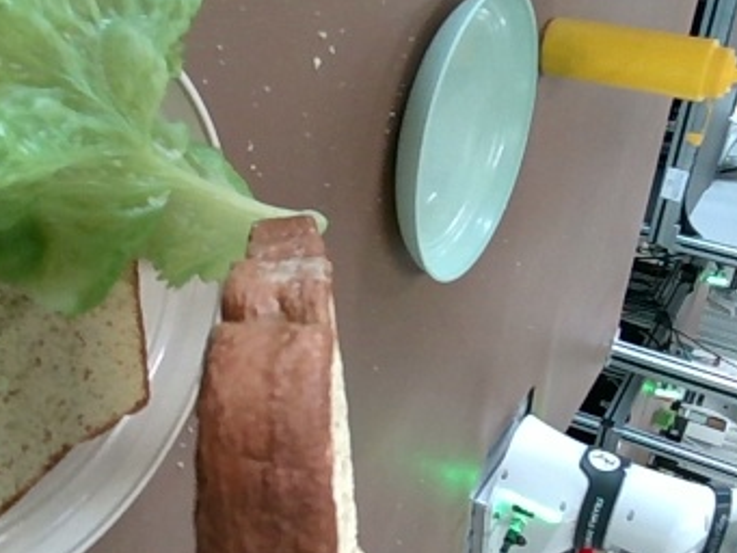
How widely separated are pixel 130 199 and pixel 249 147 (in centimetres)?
16.9

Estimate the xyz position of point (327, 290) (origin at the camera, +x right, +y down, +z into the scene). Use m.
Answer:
(-0.006, 0.002, 0.128)

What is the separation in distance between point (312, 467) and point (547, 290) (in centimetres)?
93.2

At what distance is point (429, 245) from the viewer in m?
0.576

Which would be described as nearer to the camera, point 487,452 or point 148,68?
point 148,68

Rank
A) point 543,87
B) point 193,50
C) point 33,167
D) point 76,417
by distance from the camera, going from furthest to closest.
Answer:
1. point 543,87
2. point 193,50
3. point 76,417
4. point 33,167

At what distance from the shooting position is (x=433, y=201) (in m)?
0.581

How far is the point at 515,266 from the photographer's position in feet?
2.807

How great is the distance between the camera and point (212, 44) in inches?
13.55

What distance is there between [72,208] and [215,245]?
39 millimetres

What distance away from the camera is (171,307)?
0.341 meters

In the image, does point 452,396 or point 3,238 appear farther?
point 452,396

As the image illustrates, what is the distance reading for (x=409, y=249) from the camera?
550 millimetres

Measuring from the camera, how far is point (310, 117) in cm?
42.5

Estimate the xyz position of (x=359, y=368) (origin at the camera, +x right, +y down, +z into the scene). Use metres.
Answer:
(-0.006, 0.063, 0.568)

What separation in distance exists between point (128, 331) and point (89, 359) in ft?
0.064

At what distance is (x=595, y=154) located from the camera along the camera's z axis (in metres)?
1.040

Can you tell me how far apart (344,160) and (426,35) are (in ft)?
0.345

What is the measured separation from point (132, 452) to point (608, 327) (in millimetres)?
1356

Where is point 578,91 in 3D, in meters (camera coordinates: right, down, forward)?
(0.215, -0.188, 0.877)

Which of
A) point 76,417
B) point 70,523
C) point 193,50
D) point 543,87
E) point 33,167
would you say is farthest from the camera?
point 543,87

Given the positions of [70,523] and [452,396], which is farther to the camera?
[452,396]

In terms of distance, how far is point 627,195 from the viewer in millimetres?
1340
